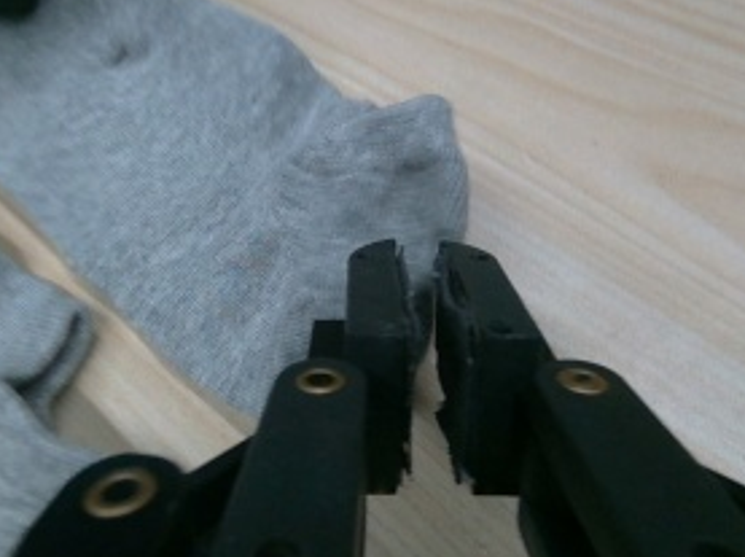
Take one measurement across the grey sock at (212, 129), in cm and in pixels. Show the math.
Physical size ≈ 8.0 cm
Endpoints: (77, 268), (293, 46)
Size in the image = √((293 - 77)² + (268 - 46)²) = 310 px
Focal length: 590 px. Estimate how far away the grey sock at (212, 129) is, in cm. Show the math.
Depth = focal length · physical size / size in the image = 590 · 8.0 / 310 = 15.2 cm
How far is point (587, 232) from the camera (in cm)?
13.6
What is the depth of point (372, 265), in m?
0.089
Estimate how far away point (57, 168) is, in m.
0.154
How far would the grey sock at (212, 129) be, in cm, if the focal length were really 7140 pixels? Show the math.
Depth = focal length · physical size / size in the image = 7140 · 8.0 / 310 = 184.3 cm
